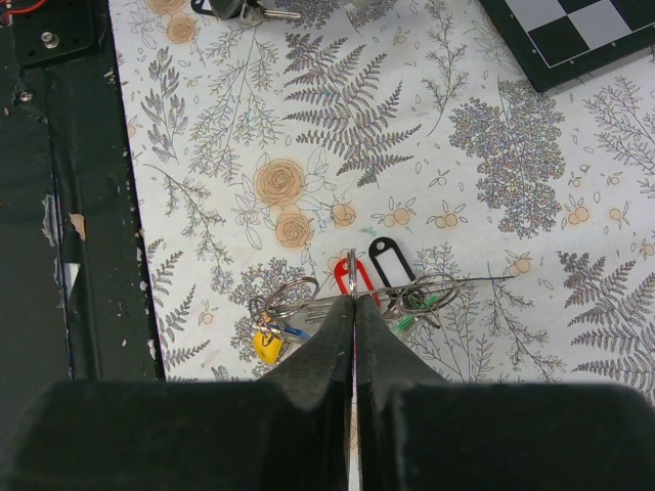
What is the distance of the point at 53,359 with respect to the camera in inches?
13.16

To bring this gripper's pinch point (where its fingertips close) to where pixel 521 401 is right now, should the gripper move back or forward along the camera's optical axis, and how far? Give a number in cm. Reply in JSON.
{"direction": "back", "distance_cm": 11.7}

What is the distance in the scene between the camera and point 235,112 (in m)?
0.37

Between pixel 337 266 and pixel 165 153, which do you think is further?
pixel 165 153

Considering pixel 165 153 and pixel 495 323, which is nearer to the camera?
pixel 495 323

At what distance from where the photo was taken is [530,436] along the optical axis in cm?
3.0

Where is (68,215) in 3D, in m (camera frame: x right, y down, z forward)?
(-0.206, -0.024, 0.365)

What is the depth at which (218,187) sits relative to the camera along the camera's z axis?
0.36 meters

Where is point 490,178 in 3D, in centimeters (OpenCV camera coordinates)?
(12.5, -5.1, 32.9)

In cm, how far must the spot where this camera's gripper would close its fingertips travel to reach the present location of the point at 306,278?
18.1

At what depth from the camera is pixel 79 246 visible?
1.173 ft

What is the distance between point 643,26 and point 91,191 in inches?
17.84

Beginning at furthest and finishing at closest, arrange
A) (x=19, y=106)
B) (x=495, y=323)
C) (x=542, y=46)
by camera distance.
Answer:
1. (x=19, y=106)
2. (x=542, y=46)
3. (x=495, y=323)

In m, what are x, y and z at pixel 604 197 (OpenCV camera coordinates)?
(0.206, -0.035, 0.314)

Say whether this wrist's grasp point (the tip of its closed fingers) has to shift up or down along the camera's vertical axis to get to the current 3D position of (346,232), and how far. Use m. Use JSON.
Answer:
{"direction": "up", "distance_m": 0.030}

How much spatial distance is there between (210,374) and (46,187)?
0.677 ft

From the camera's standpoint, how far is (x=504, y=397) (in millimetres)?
32

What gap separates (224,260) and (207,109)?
0.13 meters

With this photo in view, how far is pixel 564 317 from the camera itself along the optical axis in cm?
29.7

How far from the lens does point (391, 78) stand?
1.187 feet

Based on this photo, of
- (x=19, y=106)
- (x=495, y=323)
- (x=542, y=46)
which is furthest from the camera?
(x=19, y=106)

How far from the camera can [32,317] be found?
0.34m

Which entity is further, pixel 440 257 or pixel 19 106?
pixel 19 106

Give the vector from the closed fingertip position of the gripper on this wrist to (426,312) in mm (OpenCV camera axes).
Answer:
(61, 28, 161)

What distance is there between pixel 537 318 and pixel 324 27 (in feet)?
0.96

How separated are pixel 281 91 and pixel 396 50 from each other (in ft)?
0.33

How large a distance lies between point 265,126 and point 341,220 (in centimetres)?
10.3
